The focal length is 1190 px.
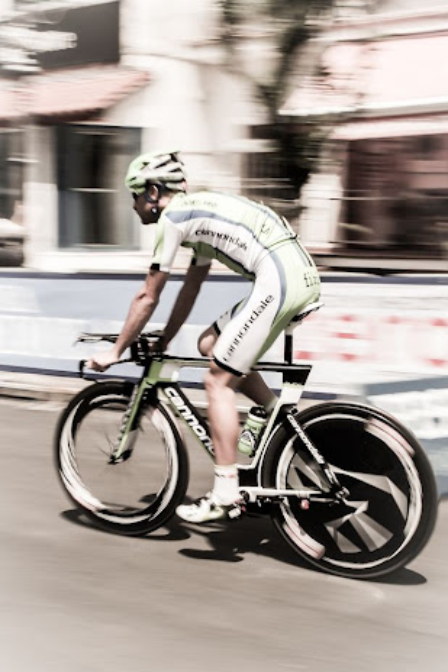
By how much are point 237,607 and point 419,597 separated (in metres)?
0.76

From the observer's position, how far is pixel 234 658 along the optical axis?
4111 mm

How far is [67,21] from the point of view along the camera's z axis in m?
21.5

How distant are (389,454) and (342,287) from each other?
13.6 ft

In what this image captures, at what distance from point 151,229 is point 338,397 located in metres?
11.7

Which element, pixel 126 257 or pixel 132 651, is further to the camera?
pixel 126 257

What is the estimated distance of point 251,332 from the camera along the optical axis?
16.6 feet

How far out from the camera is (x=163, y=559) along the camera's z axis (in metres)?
5.31

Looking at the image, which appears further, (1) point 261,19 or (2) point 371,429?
(1) point 261,19

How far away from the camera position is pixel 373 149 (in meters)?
18.5

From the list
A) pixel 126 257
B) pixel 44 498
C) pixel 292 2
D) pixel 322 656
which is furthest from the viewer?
pixel 126 257

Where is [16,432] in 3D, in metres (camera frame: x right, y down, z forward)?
(-1.51, 0.70, 8.65)

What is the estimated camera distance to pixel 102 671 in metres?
3.96

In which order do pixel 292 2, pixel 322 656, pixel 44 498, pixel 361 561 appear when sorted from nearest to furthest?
pixel 322 656
pixel 361 561
pixel 44 498
pixel 292 2

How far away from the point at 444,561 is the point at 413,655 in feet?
4.13

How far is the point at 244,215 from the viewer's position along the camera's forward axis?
16.7 ft

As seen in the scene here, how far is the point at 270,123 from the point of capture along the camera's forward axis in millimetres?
16723

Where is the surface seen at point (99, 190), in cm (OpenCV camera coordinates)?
(-230, -268, 2189)

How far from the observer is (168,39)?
2015 centimetres

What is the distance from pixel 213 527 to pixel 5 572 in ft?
3.81

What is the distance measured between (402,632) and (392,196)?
1465cm

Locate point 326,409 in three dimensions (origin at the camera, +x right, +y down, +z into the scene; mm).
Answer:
(432, 308, 5001)

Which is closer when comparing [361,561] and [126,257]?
[361,561]
